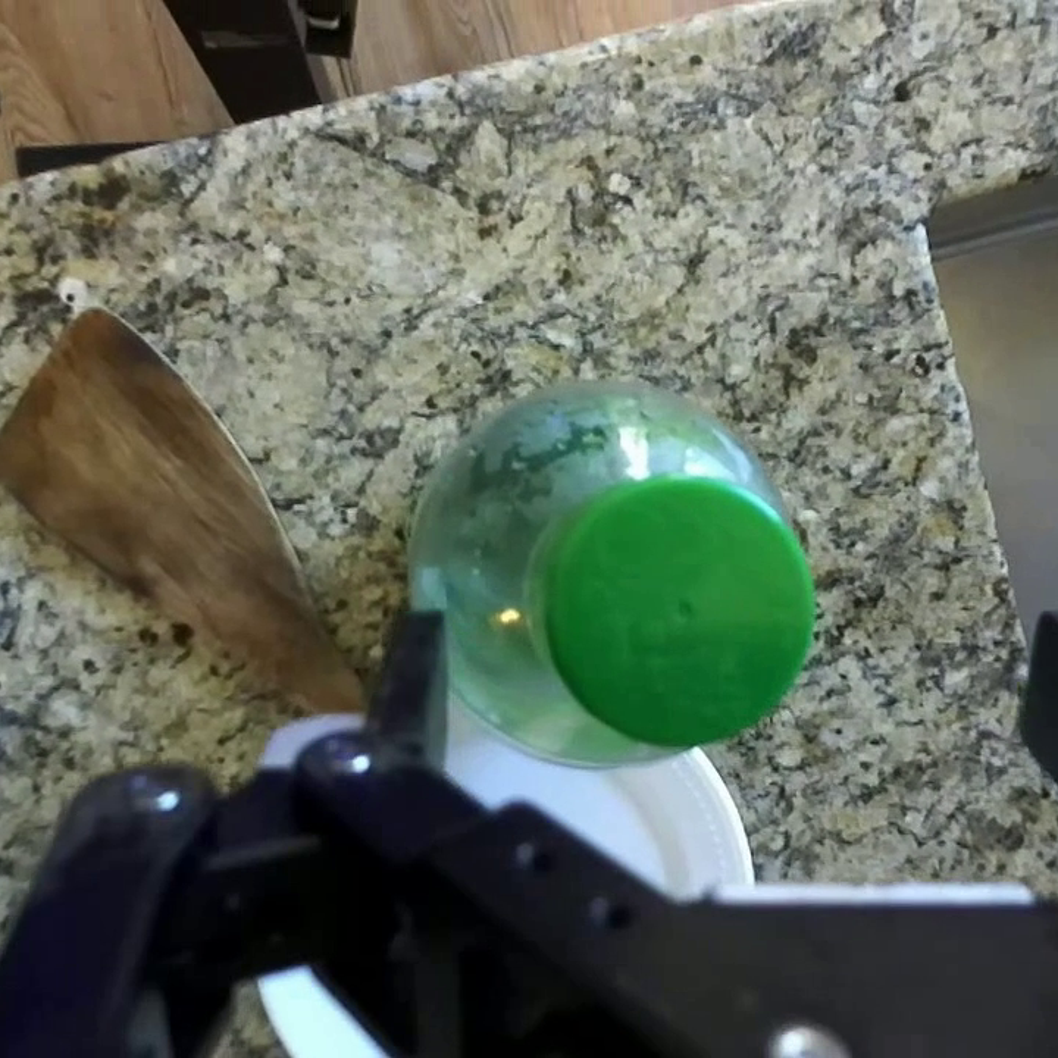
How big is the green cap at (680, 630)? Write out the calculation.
Actual size ≈ 4.1 cm
Endpoints: (664, 476), (692, 745)
Size in pixels = √((692 − 664)² + (745 − 476)²) = 270 px
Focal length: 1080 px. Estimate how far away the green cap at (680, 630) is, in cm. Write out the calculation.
Depth = focal length × actual size / size in pixels = 1080 × 4.1 / 270 = 16.4 cm
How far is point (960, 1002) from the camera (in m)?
0.084
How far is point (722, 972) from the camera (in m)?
0.077
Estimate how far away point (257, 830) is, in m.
0.111
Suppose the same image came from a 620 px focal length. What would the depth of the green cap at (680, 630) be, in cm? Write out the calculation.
Depth = focal length × actual size / size in pixels = 620 × 4.1 / 270 = 9.4 cm
